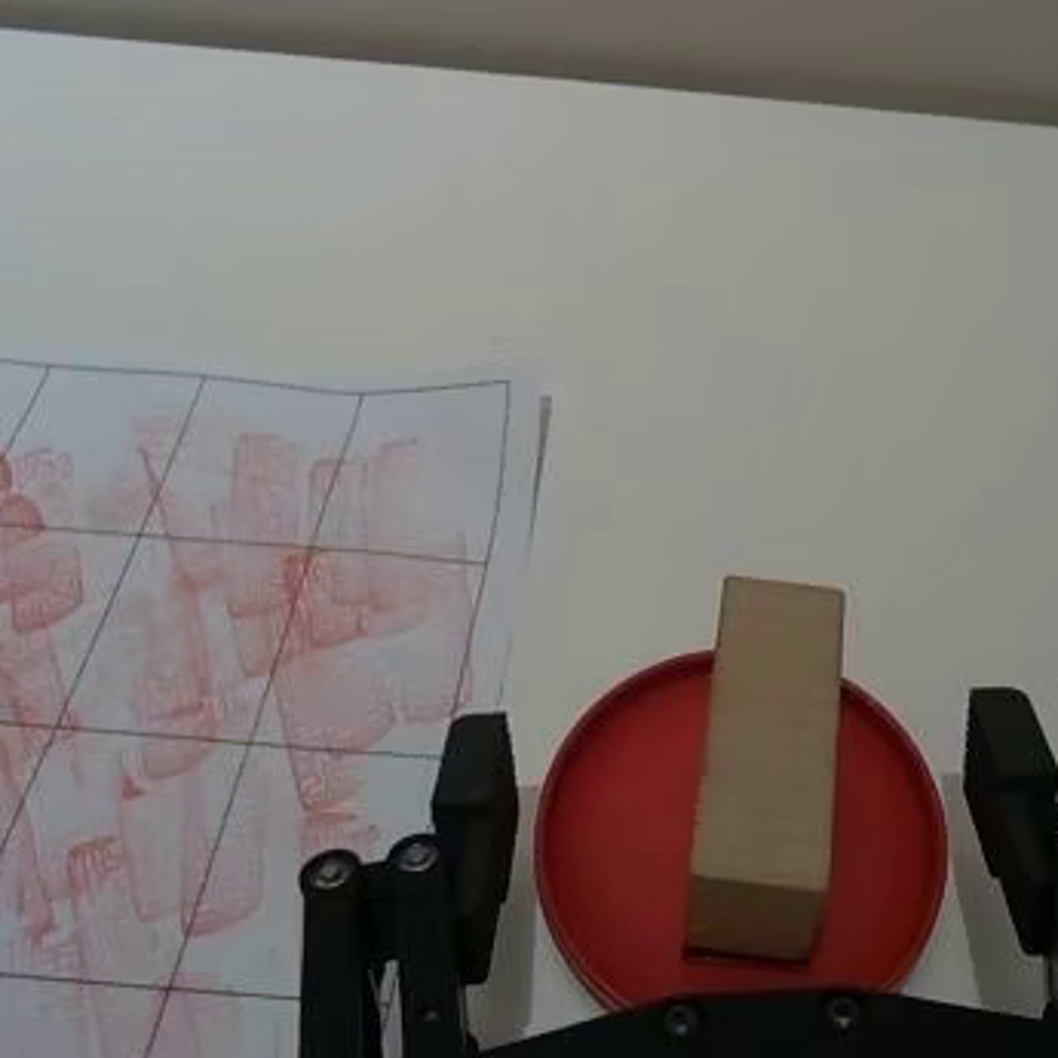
true width of the wooden stamp at (771, 755) - 2 centimetres
length (the wooden stamp at (771, 755)) - 5 centimetres
distance from camera to the red dish at (605, 847) - 19 centimetres
